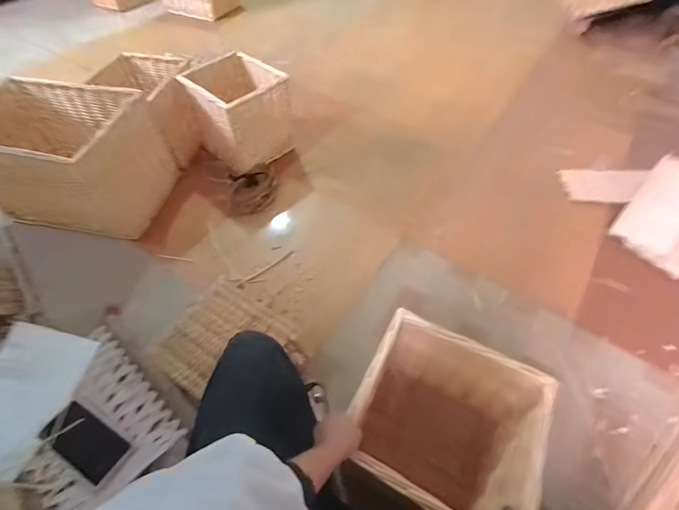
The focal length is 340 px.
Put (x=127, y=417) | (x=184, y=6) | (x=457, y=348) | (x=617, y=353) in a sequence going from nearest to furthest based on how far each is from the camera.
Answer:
1. (x=127, y=417)
2. (x=457, y=348)
3. (x=617, y=353)
4. (x=184, y=6)

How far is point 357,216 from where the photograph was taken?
1239mm

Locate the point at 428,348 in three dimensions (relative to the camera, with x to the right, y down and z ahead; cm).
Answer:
(20.6, 21.7, 77.9)

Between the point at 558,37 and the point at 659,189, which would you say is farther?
the point at 558,37

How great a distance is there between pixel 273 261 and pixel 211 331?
0.32 meters

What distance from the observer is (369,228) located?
48.71 inches

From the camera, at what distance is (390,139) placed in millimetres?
1217

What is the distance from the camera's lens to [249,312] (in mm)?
969

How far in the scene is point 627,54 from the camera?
174.9 centimetres

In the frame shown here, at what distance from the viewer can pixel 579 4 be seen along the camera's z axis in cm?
190.8

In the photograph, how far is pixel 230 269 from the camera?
1101mm

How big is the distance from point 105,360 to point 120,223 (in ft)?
3.62

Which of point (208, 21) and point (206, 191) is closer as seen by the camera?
point (206, 191)

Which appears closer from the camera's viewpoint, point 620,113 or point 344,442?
point 344,442

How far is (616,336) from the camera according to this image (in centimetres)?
102.1

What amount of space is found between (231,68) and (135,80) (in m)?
0.40

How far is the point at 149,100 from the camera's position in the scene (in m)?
1.22

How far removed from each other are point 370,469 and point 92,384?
20.62 inches

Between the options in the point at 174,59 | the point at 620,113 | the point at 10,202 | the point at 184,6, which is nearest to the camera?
the point at 10,202

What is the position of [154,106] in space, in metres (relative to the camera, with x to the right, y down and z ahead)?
(-0.711, -0.569, 1.293)

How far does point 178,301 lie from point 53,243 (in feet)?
2.66

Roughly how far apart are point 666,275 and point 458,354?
0.84 m

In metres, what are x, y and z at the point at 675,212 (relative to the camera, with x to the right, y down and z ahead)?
(1.175, -0.150, 1.178)
